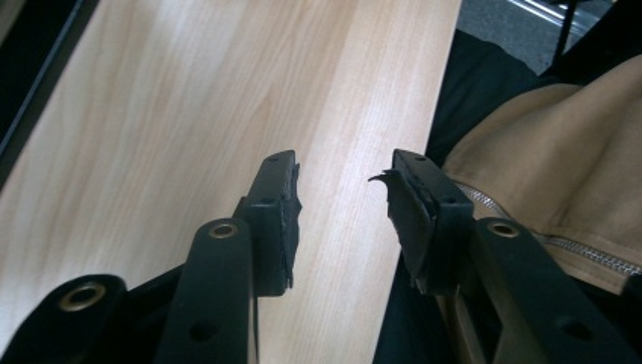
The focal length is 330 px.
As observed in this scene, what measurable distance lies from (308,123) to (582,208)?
0.688ft

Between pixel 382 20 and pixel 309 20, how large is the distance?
0.188 ft

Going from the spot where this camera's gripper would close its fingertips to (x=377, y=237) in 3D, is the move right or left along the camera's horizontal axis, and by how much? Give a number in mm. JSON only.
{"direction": "right", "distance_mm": 30}

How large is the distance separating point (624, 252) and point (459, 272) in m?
0.200

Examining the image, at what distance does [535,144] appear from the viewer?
271mm

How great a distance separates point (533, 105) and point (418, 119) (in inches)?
5.97

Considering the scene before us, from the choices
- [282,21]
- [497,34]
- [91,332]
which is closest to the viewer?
[91,332]

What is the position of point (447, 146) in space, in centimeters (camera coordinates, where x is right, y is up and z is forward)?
(12.7, 3.6, 32.9)

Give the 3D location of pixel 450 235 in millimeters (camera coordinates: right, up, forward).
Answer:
(31, -13, 80)

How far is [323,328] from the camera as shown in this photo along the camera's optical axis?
214 mm

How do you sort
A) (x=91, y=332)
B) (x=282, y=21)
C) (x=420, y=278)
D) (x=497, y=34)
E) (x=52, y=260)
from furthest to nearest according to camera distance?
(x=497, y=34) → (x=282, y=21) → (x=52, y=260) → (x=420, y=278) → (x=91, y=332)

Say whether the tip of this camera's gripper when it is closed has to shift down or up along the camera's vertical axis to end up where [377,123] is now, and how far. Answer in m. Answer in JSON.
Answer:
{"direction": "up", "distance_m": 0.050}

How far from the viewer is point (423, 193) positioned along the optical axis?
0.087 meters

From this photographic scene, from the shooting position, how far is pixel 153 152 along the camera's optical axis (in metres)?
0.209

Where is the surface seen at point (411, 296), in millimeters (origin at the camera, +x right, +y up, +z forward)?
(82, -105, 301)

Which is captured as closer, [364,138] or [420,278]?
[420,278]

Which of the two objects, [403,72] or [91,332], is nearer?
[91,332]

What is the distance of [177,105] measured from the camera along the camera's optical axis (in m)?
0.215

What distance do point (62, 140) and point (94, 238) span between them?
0.064 meters

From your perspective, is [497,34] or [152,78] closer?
[152,78]

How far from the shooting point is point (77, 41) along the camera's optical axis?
209 millimetres

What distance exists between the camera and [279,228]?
0.266 feet

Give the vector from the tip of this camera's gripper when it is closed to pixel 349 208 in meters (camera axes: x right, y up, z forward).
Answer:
(0.010, -0.011, 0.114)

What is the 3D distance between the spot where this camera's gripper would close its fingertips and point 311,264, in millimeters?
115

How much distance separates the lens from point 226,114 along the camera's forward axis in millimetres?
220

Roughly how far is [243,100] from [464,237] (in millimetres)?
182

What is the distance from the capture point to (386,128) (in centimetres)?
24.0
